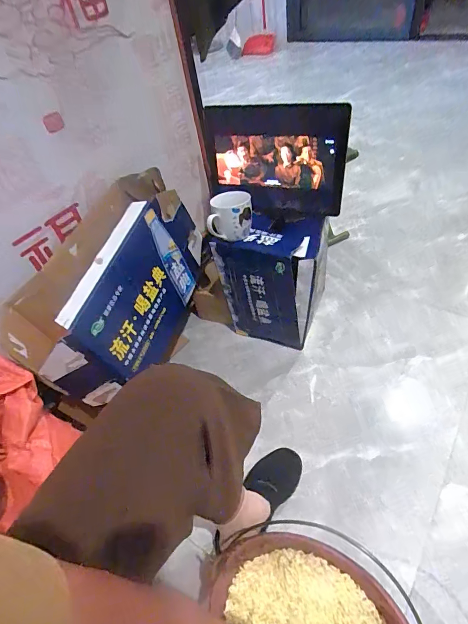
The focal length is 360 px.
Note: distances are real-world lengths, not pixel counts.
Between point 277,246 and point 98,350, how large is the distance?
1.370ft

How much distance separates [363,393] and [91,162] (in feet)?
2.58

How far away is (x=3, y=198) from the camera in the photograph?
62.9cm

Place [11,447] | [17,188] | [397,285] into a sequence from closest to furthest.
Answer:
1. [11,447]
2. [17,188]
3. [397,285]

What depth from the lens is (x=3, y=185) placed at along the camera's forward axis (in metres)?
0.62

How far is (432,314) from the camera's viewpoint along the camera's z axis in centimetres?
101.3

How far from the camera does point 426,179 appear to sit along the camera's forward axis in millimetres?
1564

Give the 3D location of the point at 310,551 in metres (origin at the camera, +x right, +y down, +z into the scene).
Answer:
(0.114, 0.357, 0.544)

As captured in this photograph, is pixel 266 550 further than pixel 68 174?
No

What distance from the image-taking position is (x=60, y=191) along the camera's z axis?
69.4 cm

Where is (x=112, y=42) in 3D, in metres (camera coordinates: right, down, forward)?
(-0.230, -0.510, 0.690)

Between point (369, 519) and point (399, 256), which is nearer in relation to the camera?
point (369, 519)

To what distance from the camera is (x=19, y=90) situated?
590 mm

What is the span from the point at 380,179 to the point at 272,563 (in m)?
1.51

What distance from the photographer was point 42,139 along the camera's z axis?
2.124 ft

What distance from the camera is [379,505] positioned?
27.50 inches

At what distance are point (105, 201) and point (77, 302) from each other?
252 mm

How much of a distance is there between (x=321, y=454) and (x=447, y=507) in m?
0.24

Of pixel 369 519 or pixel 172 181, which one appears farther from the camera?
pixel 172 181

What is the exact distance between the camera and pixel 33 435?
58.2 centimetres

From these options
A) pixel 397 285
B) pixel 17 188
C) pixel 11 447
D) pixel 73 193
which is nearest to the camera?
pixel 11 447

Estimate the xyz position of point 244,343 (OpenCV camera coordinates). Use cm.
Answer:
(2.8, 8.6, 99.1)

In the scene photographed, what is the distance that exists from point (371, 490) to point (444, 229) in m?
0.94
